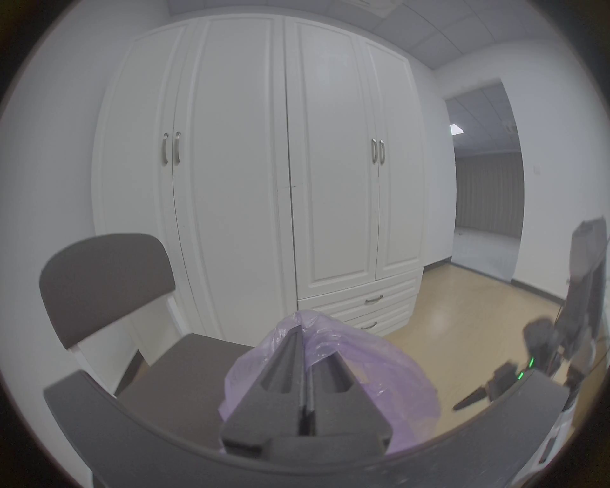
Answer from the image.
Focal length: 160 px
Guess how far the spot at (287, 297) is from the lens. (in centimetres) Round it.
64 centimeters

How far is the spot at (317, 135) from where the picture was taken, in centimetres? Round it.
54 centimeters

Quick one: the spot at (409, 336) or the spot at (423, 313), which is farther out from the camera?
The spot at (423, 313)

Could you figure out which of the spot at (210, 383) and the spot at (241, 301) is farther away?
The spot at (241, 301)

